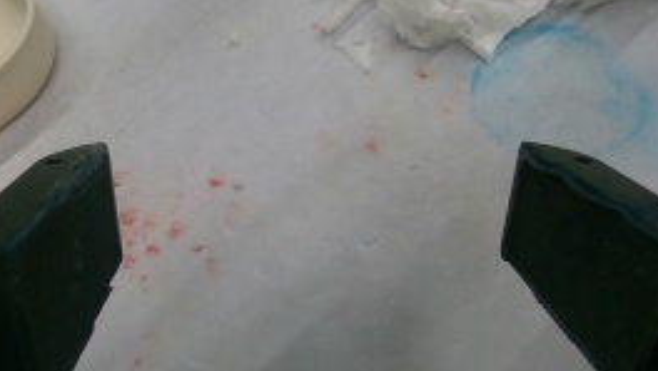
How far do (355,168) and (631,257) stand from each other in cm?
8.1

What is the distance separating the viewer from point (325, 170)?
0.149 metres

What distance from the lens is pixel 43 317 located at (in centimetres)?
7.2

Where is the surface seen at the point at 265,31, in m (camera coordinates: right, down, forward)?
(-0.022, -0.052, 0.182)

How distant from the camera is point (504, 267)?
12.9 centimetres

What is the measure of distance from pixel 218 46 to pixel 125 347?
103 mm

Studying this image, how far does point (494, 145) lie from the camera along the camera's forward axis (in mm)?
147

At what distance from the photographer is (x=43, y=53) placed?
0.582 ft

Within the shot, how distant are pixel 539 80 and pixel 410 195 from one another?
5.1cm

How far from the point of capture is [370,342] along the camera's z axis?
0.122 metres

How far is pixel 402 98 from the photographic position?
159 millimetres

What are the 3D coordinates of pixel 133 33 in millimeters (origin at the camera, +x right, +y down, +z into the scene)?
(-71, -55, 191)

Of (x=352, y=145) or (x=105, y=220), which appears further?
(x=352, y=145)

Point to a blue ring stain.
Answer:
[564,88]

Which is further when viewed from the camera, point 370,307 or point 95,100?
point 95,100

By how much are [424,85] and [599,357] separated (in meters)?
0.096

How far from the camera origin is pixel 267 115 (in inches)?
6.38

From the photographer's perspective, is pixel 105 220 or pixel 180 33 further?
pixel 180 33
